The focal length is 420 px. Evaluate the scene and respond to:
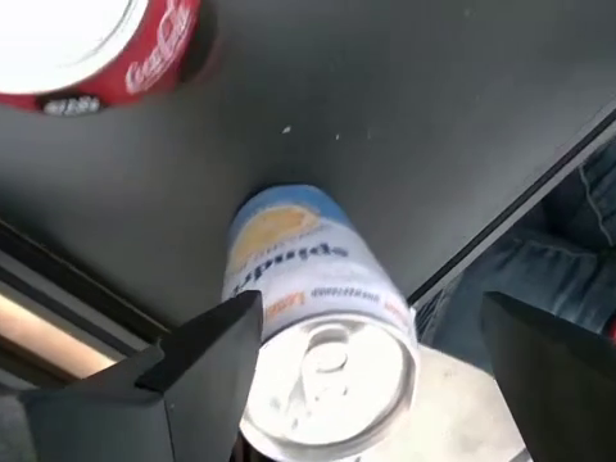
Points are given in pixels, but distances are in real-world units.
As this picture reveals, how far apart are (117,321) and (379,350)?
168mm

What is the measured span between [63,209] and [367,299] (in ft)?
0.54

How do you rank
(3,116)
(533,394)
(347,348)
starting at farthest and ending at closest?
(3,116)
(347,348)
(533,394)

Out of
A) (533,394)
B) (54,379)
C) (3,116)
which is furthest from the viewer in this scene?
(54,379)

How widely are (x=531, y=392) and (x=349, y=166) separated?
0.15 m

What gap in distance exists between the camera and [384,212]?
0.23 meters

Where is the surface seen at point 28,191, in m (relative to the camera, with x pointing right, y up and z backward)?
(-0.131, 0.018, -0.203)

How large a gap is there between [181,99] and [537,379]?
0.583ft

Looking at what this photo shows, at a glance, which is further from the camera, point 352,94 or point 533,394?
point 352,94

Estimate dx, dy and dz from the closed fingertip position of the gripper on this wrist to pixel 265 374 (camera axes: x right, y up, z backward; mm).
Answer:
(-29, -20, -9)

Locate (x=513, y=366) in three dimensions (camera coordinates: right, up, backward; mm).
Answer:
(43, -28, -84)

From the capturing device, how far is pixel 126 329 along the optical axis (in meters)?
0.23

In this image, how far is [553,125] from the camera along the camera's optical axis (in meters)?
0.22

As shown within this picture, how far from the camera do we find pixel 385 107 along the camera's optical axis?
206 millimetres

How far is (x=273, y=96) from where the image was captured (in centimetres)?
19.7

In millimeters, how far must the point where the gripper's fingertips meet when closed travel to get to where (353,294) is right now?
13

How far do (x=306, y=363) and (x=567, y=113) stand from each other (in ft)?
0.67

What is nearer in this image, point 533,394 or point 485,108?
point 533,394

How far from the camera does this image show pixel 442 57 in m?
0.20

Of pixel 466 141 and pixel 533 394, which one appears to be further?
pixel 466 141

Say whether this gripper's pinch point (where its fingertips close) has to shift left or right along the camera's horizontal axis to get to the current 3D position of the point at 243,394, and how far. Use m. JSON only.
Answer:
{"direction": "left", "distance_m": 0.031}

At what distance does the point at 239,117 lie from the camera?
0.20 m

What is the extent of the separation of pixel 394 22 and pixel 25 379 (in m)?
0.27

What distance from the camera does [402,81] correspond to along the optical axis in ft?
0.66

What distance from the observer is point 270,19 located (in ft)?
0.60

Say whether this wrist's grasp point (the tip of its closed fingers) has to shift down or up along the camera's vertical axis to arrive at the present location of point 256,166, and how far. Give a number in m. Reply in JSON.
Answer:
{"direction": "up", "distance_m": 0.053}

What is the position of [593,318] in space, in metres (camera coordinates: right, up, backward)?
(0.415, -0.128, -0.573)
